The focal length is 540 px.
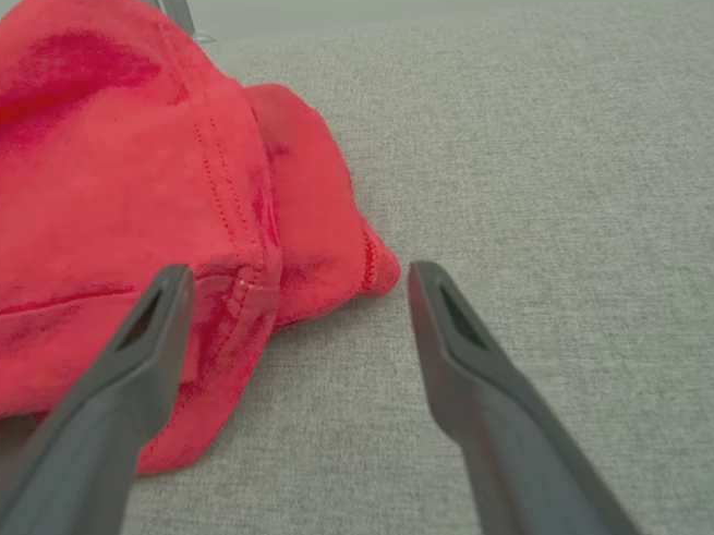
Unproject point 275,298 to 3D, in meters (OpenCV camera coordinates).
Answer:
(-0.022, 0.008, 0.148)

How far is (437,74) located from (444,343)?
22.5cm

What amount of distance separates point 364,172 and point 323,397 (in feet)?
0.340

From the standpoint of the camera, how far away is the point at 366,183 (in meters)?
0.225

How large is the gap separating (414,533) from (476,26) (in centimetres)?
28.3

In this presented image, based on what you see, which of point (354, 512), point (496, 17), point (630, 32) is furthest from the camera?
point (496, 17)

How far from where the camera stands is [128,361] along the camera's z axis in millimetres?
79

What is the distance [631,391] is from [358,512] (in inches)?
3.30

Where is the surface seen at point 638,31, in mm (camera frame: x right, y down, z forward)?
(150, -128, 303)

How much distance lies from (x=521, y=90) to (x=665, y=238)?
0.104 metres

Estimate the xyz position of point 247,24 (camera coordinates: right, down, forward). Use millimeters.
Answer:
(-131, -297, 630)

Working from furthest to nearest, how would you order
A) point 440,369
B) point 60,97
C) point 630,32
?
1. point 630,32
2. point 60,97
3. point 440,369

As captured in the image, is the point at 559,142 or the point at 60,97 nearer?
the point at 60,97

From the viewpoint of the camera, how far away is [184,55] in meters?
0.187

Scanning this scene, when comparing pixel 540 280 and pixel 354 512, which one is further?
pixel 540 280

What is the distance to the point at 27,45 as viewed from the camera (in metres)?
0.165

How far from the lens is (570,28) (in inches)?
12.18

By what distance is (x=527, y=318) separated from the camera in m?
0.180

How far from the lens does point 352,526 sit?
0.144 meters

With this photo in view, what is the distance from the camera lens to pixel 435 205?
8.46 inches

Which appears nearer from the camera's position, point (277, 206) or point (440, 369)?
point (440, 369)

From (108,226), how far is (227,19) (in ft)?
1.864

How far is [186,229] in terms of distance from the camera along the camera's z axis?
0.473 ft
